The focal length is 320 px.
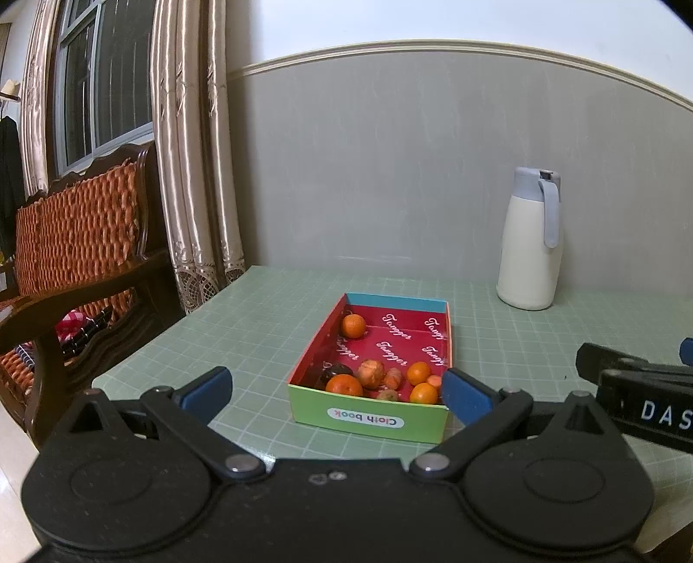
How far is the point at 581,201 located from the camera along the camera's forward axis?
543 millimetres

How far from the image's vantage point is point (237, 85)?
0.693 m

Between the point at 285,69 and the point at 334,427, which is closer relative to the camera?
the point at 334,427

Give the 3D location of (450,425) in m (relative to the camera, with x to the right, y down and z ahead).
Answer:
(0.123, 0.148, 0.319)

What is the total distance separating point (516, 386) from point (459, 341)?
127mm

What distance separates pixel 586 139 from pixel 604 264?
29.4cm

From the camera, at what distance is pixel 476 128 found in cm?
57.3

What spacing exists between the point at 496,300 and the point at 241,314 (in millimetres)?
495

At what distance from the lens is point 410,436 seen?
0.973 ft

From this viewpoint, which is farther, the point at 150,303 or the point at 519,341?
the point at 150,303

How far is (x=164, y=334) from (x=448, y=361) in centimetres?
46.8

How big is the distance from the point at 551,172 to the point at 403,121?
0.336m

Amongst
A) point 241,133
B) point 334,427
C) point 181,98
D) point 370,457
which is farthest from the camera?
point 241,133

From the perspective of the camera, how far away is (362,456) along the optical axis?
0.288 m

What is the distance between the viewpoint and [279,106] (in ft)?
2.257

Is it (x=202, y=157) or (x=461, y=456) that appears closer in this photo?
(x=461, y=456)

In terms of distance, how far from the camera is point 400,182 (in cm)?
67.4

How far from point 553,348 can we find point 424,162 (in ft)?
1.499

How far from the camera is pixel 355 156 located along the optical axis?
0.684 m

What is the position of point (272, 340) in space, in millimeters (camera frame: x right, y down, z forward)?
(-105, 76, 494)

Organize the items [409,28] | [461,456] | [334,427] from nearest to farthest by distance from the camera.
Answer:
[461,456] < [334,427] < [409,28]

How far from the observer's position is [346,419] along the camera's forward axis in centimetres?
30.7

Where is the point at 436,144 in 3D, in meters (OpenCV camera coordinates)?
(0.209, -0.317, 0.616)
